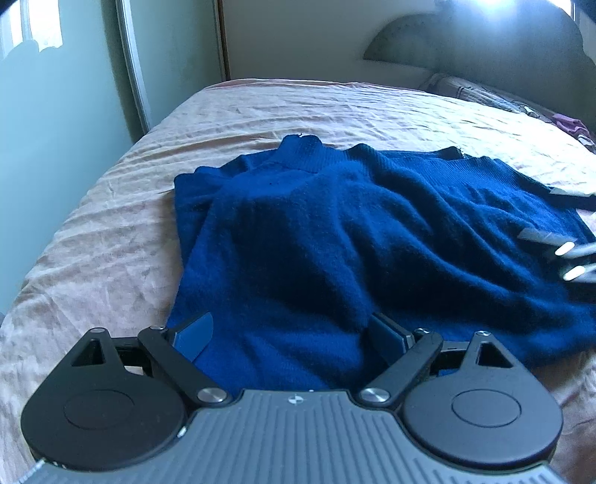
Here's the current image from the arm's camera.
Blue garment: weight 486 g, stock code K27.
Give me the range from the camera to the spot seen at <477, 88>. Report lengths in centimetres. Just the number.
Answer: 85.4
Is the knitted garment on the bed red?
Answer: No, it's blue.
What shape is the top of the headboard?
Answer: The top of the headboard is curved.
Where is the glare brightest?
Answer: Near the top right.
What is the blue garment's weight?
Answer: 486 g
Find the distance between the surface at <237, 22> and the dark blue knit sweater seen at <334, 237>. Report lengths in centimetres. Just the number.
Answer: 151.0
